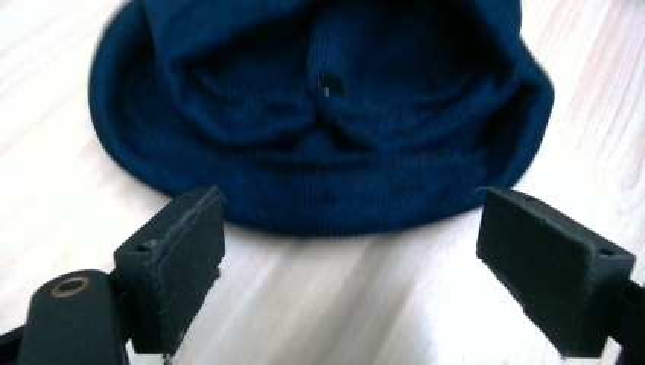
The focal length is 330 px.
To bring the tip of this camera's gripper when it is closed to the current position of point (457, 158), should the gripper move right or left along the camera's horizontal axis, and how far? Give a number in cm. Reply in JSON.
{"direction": "right", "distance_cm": 4.8}

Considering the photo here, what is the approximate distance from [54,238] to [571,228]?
180 mm

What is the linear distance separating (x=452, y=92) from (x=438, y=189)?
45 mm

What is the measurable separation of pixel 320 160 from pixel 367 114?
2.9cm

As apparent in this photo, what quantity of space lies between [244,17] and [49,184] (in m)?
0.115

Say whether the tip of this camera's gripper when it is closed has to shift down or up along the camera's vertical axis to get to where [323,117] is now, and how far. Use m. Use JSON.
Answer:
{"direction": "up", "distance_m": 0.034}

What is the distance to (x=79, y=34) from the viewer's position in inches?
7.15

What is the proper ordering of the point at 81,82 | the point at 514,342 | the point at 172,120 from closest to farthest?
the point at 514,342 < the point at 172,120 < the point at 81,82

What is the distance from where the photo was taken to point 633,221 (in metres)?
0.147

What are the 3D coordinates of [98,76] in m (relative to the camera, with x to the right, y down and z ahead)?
(-0.102, -0.048, 0.150)

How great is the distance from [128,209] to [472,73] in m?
0.164

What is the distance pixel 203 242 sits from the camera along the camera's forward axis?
77mm

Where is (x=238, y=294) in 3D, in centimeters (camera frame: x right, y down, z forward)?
(-3.3, 4.5, 13.2)

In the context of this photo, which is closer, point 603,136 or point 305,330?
point 305,330

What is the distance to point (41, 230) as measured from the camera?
0.139 meters

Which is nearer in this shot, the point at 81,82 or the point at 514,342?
the point at 514,342

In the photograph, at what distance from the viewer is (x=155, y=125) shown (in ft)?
0.487

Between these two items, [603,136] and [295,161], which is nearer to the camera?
[295,161]

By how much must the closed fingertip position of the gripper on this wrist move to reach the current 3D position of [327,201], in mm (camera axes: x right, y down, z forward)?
(-8, 1, 21)

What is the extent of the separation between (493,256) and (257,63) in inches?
4.77

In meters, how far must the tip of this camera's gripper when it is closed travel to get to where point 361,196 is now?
0.022

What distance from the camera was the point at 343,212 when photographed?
0.438 feet

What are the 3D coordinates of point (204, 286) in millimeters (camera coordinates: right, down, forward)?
(-28, 25, 78)

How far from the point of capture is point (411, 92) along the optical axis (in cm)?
15.0

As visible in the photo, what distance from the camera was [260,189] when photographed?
0.446 feet

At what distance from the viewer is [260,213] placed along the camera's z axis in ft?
0.442

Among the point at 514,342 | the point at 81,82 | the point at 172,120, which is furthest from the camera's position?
the point at 81,82
